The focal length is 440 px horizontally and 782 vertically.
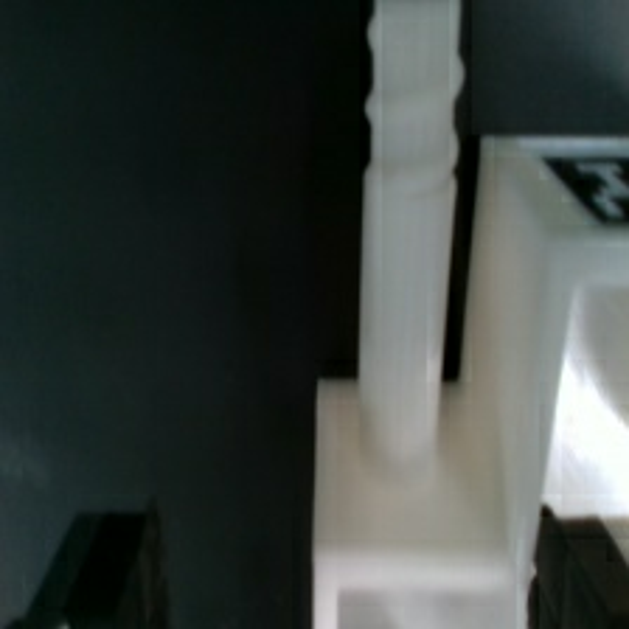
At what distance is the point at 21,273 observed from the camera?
0.303ft

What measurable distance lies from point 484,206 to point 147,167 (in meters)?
0.066

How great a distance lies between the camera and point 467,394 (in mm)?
97

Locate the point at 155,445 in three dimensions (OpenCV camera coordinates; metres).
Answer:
(-0.038, 0.018, 0.102)

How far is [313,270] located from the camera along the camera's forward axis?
0.300 feet

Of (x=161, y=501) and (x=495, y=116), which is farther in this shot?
(x=161, y=501)

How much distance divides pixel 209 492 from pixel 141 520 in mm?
29

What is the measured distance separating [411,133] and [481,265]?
1.10 inches

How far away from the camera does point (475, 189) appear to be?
0.089m

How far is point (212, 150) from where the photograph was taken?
86mm

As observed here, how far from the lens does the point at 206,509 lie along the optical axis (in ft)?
0.350

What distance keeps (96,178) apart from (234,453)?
0.044 meters

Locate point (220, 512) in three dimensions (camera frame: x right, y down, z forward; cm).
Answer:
(-2.4, 2.8, 10.7)

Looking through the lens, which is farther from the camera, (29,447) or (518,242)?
(29,447)

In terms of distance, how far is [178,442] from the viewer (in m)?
0.102

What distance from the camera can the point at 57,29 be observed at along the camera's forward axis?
0.265ft

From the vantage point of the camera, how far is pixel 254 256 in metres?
0.091

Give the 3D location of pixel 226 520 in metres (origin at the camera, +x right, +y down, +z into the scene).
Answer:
(-0.022, 0.029, 0.107)

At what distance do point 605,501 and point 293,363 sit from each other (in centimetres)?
7.5

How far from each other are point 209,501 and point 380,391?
4.8 cm
